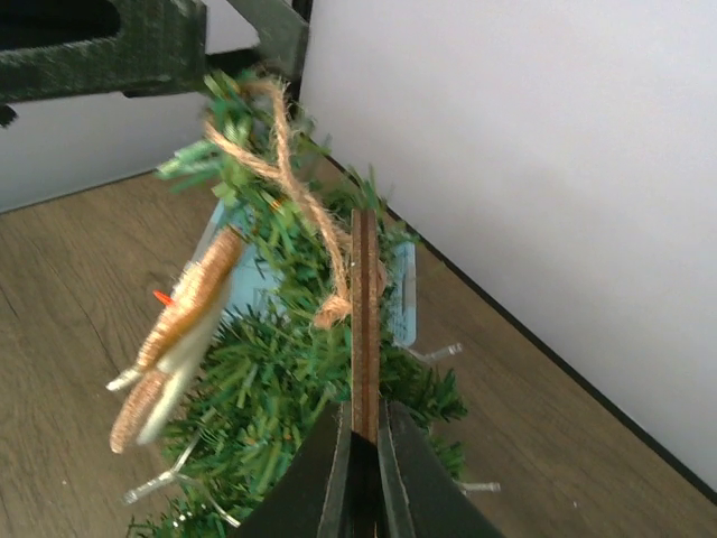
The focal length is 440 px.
Question: Looking at this photo, what's the depth of pixel (509, 474)?
[1] 260 mm
[2] 553 mm
Answer: [2] 553 mm

Question: Looking at this photo, what's the depth of pixel (16, 302)?
[1] 556 mm
[2] 1743 mm
[3] 985 mm
Answer: [1] 556 mm

Question: Looking at this photo, what's the depth of pixel (255, 67)?
[1] 127 mm
[2] 1173 mm
[3] 559 mm
[4] 266 mm
Answer: [1] 127 mm

Question: Looking at this photo, what's the depth of pixel (119, 105)?
[1] 723 mm
[2] 397 mm
Answer: [1] 723 mm

Question: Looking at this photo, what's the depth of pixel (495, 472)?
[1] 551 mm
[2] 314 mm
Answer: [1] 551 mm

Question: Looking at this photo, what's the depth of pixel (633, 192)?
[1] 916 mm
[2] 546 mm
Answer: [2] 546 mm

